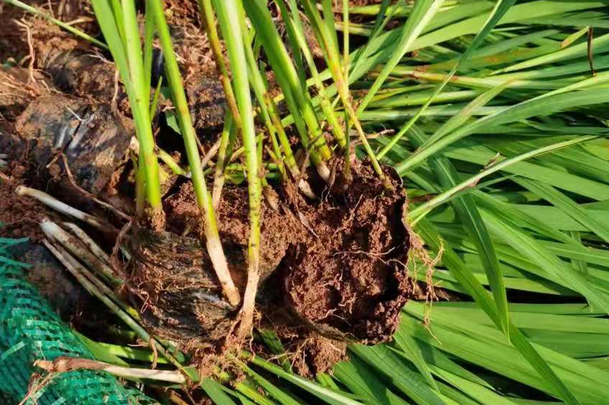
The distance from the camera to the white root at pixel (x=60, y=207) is 55.7 cm.
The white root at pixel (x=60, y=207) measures 0.6 cm across.
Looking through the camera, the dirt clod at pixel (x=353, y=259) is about 49.4 cm away.
